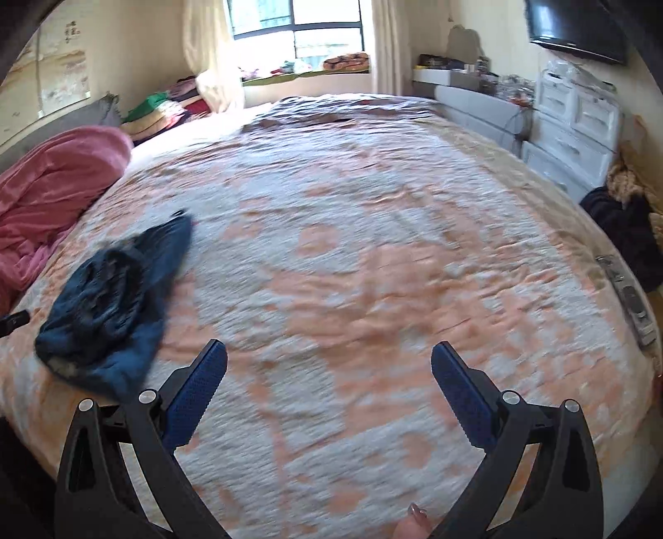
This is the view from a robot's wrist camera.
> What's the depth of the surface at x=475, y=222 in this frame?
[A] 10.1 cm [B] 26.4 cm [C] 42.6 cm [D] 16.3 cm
B
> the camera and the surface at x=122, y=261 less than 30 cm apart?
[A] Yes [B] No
A
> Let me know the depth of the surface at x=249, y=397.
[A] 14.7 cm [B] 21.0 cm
A
